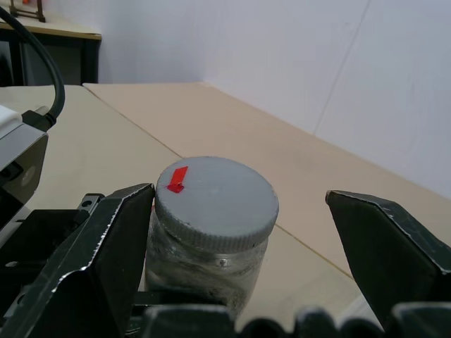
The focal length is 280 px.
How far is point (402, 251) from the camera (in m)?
0.065
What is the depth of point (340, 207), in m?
0.093
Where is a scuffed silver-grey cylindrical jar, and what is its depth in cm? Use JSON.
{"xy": [213, 217], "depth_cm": 9.1}
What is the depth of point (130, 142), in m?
0.436
